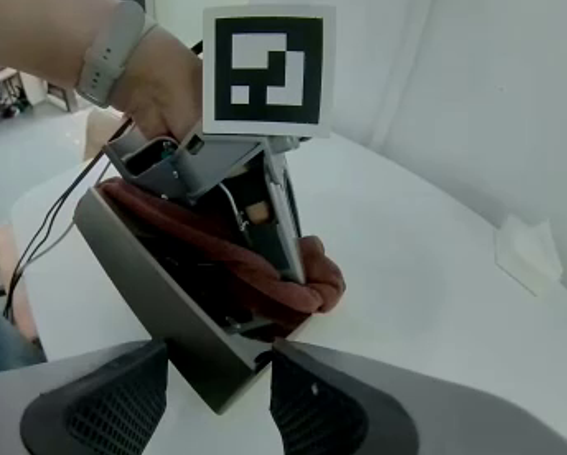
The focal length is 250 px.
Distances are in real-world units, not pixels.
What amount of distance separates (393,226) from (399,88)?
12.06 inches

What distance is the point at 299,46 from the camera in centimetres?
9.9

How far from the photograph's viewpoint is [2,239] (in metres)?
0.431

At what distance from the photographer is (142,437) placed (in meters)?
0.074

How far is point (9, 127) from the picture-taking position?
57.39 inches

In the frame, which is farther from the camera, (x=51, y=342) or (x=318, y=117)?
(x=51, y=342)

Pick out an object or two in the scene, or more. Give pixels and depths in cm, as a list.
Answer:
- dark red cloth (259,271): 16.9 cm

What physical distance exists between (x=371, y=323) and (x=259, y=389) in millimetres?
123

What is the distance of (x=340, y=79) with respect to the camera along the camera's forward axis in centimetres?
51.4

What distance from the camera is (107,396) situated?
5.6 centimetres

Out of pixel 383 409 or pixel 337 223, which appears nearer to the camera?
pixel 383 409

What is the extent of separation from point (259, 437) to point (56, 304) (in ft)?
0.754

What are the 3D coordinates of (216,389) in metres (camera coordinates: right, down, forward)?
(-0.025, 0.070, 0.094)

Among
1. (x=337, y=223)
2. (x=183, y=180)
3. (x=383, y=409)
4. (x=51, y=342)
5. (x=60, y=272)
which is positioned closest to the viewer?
(x=383, y=409)

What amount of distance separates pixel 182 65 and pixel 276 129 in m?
0.071

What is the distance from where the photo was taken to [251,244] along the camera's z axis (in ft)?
0.543

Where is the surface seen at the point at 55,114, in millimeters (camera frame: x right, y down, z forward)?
(-2304, -1216, 1738)

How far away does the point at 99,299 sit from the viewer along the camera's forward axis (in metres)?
0.200
